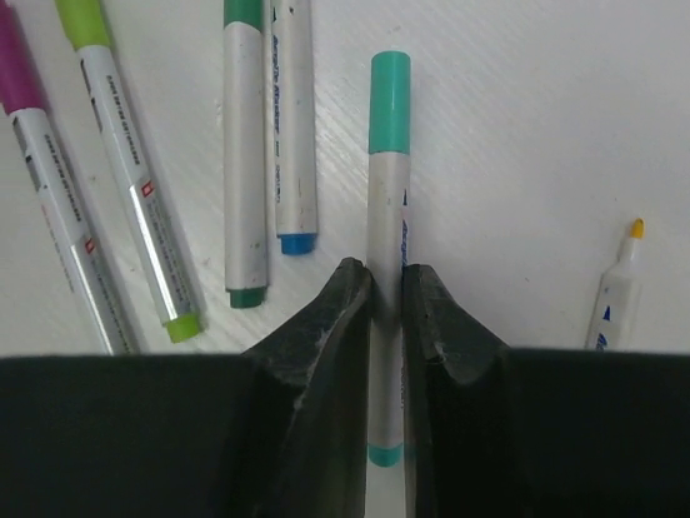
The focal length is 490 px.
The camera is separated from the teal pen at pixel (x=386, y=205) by 14.3 centimetres.
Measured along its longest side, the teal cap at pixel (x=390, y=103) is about 3.0 centimetres.
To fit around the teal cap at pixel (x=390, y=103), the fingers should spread 1.1 centimetres.
